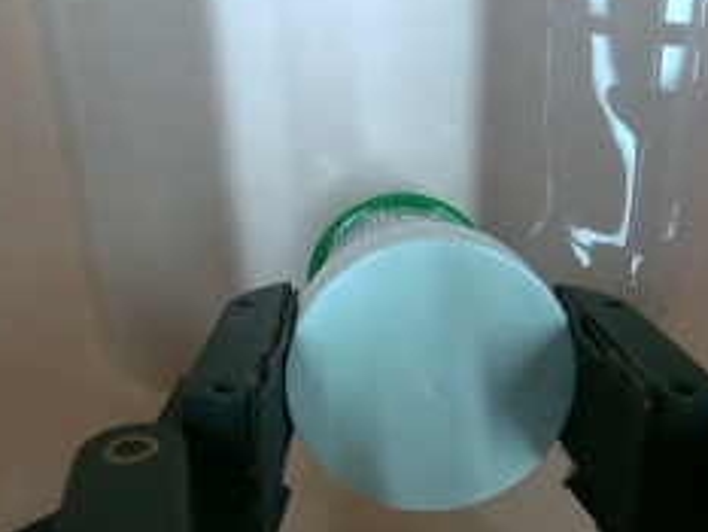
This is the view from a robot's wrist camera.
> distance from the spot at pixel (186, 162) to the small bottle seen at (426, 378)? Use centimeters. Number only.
9.0
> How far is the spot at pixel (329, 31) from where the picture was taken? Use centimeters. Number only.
14.1
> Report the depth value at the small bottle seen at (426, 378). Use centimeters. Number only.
8.0
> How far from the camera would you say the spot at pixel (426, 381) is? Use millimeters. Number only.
80
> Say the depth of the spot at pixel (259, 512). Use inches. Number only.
2.9
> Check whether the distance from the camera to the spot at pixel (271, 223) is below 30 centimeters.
yes
